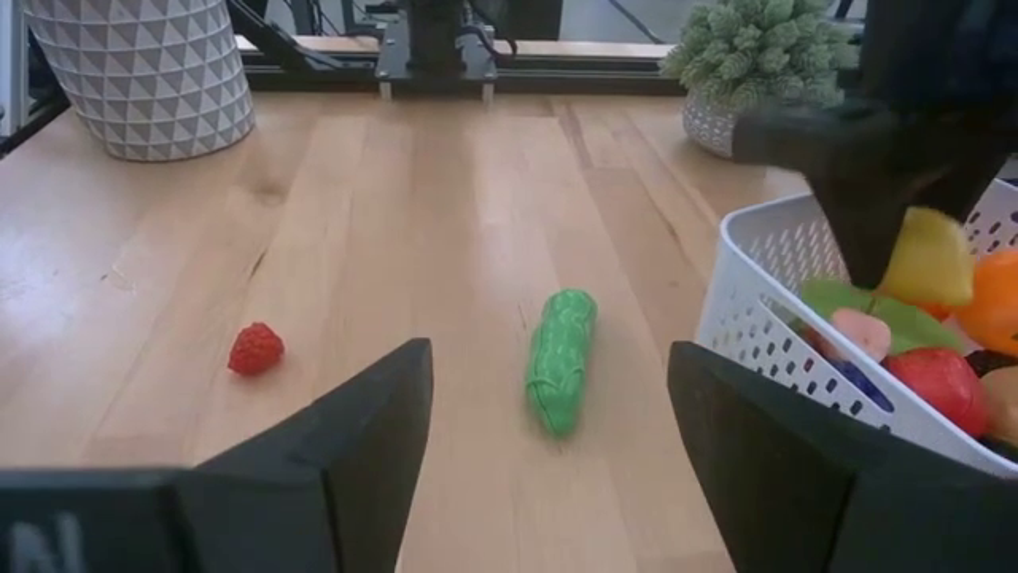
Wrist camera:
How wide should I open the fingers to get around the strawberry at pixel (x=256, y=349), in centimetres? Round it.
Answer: 3 centimetres
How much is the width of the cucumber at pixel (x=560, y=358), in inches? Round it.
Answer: 1 inch
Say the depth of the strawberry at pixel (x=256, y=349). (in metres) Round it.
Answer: 0.26 metres
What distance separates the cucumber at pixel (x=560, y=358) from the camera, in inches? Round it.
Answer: 10 inches
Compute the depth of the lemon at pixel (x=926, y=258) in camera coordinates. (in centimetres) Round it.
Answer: 24 centimetres
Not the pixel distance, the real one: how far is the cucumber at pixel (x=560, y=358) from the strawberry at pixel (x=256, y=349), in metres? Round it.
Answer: 0.15 metres
